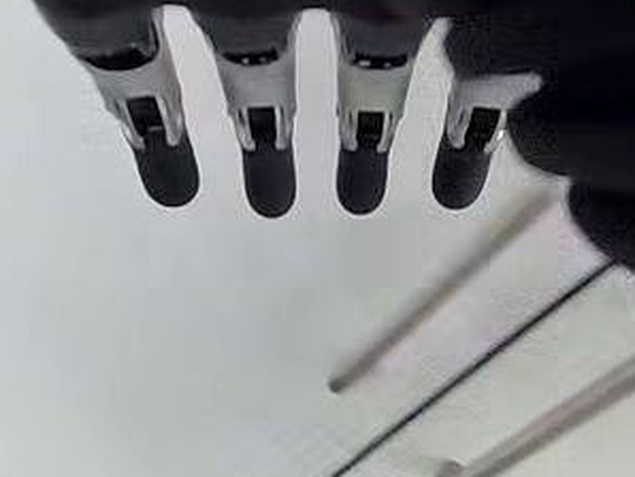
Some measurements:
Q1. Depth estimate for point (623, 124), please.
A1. around 5.9 cm

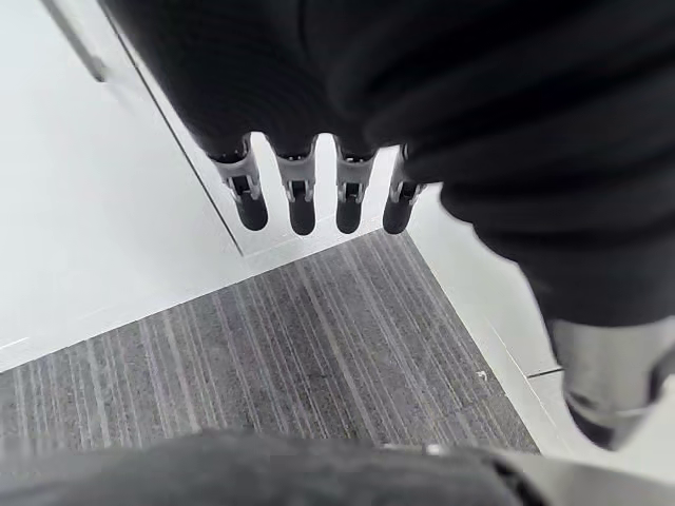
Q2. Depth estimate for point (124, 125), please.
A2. around 35.7 cm

